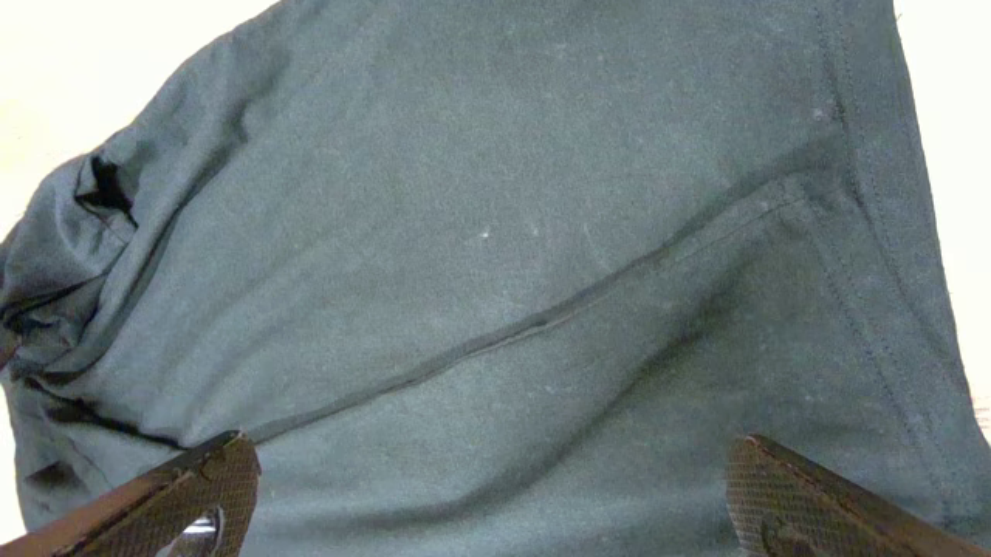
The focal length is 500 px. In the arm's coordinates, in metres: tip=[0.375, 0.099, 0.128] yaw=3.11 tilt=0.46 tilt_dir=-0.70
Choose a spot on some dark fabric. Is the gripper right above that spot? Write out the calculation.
Dark fabric: at (500, 246)
Where the gripper would land: (604, 312)
Gap right in the image ≈ -0.049 m
Gap up in the image ≈ 0.026 m
Image right, in the arm's axes = (cos(yaw), sin(yaw)) = (cos(3.11), sin(3.11)) = (-1.000, 0.032)
Image up, in the arm's axes = (-sin(yaw), cos(yaw)) = (-0.032, -1.000)
Move = gap right × image right + gap up × image up = -0.049 × (-1.000, 0.032) + 0.026 × (-0.032, -1.000) = (0.048, -0.028) m
Goal = tip + move = (0.375, 0.099) + (0.048, -0.028) = (0.423, 0.071) m
Distance to move = √(0.048² + (-0.028)²) = 0.056 m
Lined up (within 0.02 m)? 0.056 ≥ 0.02, so no
